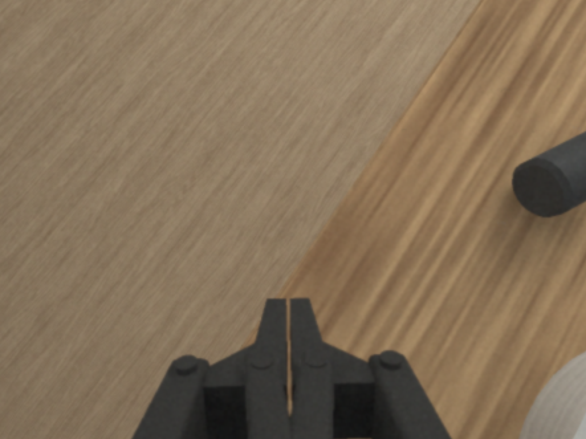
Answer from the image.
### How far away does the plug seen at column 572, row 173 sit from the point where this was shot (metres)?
0.150 metres

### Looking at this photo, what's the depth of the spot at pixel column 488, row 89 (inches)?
7.2 inches

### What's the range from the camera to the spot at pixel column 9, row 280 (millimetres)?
858 millimetres

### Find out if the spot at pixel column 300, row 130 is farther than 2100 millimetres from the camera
No

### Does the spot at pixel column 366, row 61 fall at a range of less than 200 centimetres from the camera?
Yes

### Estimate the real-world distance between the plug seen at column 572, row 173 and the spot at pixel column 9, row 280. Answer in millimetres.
965 millimetres

